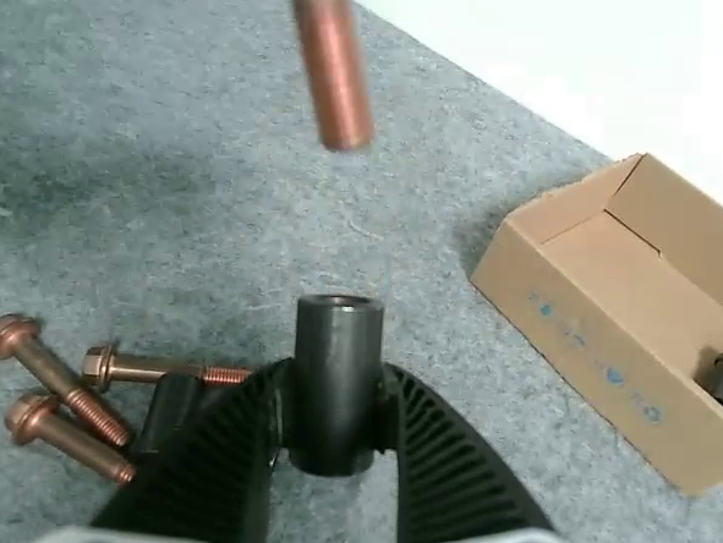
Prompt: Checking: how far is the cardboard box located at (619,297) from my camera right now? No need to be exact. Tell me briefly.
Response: The cardboard box located at (619,297) sits 33 cm from the camera.

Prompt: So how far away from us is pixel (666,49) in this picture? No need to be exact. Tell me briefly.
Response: The camera sees pixel (666,49) at a depth of 39 cm.

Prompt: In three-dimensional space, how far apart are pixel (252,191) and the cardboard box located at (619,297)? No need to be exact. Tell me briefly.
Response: As the crow flies, pixel (252,191) to the cardboard box located at (619,297) is 23 cm.

